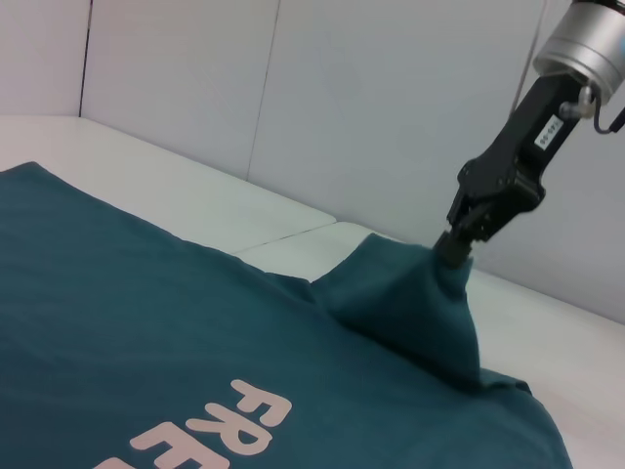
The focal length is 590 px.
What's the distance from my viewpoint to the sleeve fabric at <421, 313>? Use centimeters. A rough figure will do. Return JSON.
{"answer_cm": 50}
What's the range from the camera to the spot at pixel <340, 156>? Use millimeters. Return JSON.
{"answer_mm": 905}
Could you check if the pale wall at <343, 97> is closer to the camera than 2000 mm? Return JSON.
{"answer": true}
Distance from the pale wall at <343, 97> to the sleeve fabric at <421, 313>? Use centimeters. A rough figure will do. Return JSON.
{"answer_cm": 48}
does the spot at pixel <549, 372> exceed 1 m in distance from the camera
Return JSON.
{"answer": false}
